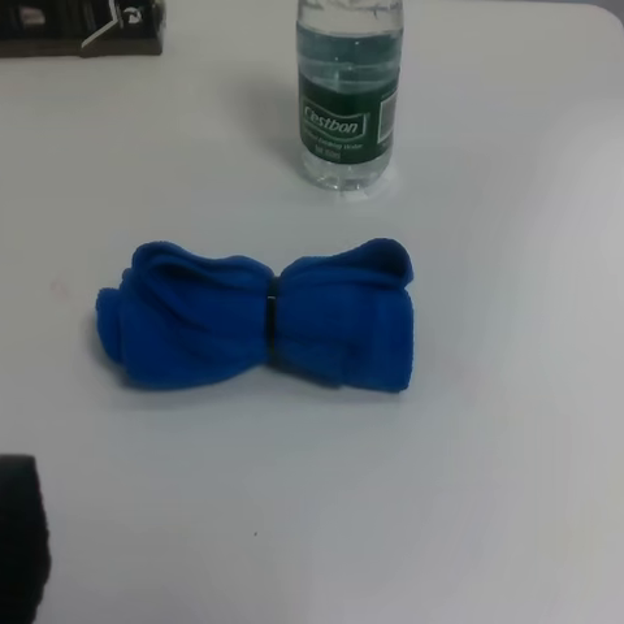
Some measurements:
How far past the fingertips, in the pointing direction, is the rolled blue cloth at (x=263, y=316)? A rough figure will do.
0.27 m.

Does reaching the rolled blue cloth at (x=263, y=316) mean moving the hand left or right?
Left.

